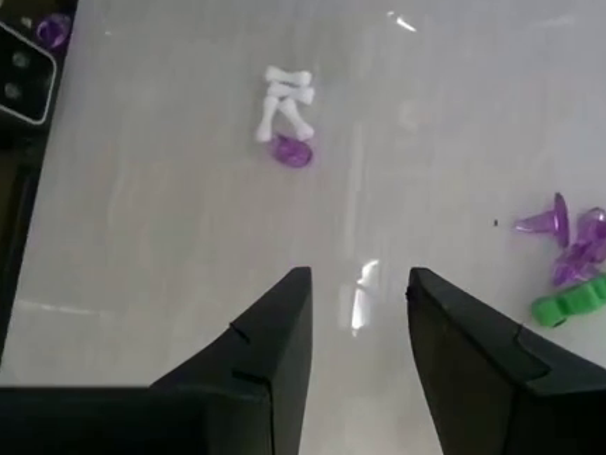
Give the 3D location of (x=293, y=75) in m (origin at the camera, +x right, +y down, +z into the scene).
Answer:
(-0.004, -0.079, 0.235)

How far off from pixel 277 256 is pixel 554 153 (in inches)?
5.42

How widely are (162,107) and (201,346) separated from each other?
13.0 cm

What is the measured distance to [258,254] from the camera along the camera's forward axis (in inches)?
8.84

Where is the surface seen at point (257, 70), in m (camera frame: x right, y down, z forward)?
(-0.024, -0.084, 0.245)

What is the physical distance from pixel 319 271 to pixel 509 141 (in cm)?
10.8

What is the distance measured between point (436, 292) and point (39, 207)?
0.799 feet

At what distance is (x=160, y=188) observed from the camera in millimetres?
244

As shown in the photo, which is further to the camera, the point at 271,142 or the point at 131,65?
the point at 131,65

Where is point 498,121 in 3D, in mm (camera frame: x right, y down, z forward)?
(93, -50, 209)

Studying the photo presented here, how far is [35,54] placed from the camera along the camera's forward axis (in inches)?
10.02

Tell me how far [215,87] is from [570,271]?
196mm

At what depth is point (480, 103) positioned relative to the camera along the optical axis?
213 mm

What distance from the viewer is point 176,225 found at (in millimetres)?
238

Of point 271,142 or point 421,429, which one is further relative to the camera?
point 271,142

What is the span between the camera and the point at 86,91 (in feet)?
0.880

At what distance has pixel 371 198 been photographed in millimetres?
217

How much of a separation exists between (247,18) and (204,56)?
0.032m

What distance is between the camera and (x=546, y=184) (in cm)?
19.9

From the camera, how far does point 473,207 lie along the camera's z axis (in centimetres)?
20.5

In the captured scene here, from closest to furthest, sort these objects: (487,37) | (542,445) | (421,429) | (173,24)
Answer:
(542,445), (421,429), (487,37), (173,24)

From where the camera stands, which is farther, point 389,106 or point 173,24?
point 173,24

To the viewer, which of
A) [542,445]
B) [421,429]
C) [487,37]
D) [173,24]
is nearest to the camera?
[542,445]
